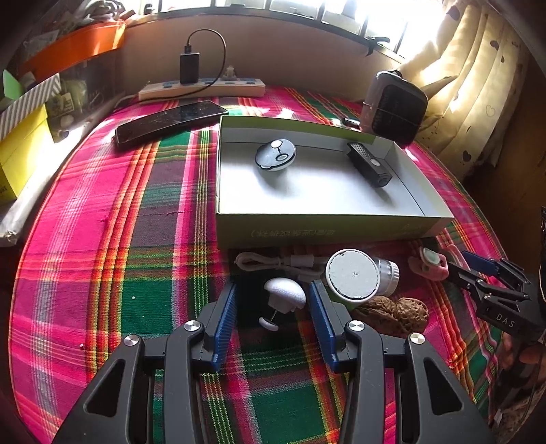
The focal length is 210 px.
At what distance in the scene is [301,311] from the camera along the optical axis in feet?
0.416

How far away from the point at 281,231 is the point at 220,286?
53mm

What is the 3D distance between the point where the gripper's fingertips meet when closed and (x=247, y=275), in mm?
18

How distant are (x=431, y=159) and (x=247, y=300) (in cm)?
51.4

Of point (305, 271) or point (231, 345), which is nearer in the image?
point (231, 345)

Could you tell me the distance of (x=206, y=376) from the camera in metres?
0.093

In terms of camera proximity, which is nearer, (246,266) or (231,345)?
(231,345)

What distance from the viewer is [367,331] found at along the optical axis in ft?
0.237

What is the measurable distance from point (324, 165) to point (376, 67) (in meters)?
0.534

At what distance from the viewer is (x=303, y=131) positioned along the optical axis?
0.227 metres

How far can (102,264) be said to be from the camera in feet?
0.381

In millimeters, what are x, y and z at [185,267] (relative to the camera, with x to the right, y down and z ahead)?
(-58, 23, 130)

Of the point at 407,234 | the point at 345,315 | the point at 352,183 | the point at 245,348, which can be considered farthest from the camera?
the point at 352,183

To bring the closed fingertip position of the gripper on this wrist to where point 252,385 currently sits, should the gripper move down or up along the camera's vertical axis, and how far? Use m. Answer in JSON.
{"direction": "down", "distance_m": 0.050}

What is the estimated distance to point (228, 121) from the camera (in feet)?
0.663

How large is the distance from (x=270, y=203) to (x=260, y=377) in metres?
0.131

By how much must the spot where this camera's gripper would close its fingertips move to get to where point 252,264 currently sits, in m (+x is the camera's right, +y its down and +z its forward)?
(-0.013, -0.013, 0.006)

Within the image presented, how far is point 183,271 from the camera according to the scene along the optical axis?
129 mm

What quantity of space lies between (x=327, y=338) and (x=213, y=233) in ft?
0.357

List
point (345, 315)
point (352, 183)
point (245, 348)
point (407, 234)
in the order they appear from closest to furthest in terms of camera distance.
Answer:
point (345, 315) < point (245, 348) < point (407, 234) < point (352, 183)

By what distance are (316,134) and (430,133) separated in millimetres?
702

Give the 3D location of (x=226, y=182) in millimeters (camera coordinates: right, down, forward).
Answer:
(-41, -44, 181)

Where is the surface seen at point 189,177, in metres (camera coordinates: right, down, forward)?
(-0.078, -0.051, 0.183)

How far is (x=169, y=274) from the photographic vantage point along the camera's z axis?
0.410 ft

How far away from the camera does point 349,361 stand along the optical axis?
6.3cm

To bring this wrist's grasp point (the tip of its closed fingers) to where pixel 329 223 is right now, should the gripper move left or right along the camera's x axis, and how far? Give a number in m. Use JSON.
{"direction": "right", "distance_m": 0.038}

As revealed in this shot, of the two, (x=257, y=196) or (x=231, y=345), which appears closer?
(x=231, y=345)
